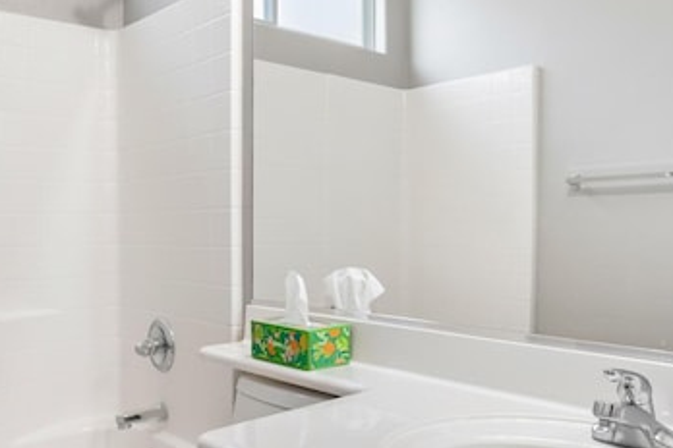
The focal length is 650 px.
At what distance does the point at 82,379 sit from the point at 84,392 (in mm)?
50

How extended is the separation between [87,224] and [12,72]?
1.83ft

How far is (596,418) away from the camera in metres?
0.97

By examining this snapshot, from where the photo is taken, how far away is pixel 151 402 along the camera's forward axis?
7.23 ft

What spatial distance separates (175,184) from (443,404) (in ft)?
4.17

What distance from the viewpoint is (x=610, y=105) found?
3.73 feet

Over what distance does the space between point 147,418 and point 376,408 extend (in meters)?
1.27

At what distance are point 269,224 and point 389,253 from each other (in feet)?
1.43

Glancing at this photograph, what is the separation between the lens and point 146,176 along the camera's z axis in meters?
2.26

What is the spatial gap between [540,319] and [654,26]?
1.81 ft

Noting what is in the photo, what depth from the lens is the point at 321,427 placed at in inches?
39.5

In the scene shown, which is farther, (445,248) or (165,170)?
(165,170)

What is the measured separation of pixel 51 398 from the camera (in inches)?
88.2

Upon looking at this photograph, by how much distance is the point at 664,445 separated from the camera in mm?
874

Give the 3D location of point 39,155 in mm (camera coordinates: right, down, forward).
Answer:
(-1008, -231, 2263)

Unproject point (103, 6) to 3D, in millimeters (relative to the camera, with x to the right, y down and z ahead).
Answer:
(-849, -794, 2437)

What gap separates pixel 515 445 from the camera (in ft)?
3.17

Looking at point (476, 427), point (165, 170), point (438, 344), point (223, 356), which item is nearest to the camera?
point (476, 427)

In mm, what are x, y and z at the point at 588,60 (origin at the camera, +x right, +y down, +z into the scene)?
(458, -295, 1167)

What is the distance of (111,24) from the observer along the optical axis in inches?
96.7

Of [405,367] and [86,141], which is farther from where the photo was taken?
[86,141]

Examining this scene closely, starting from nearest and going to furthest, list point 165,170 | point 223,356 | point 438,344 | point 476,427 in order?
point 476,427 → point 438,344 → point 223,356 → point 165,170
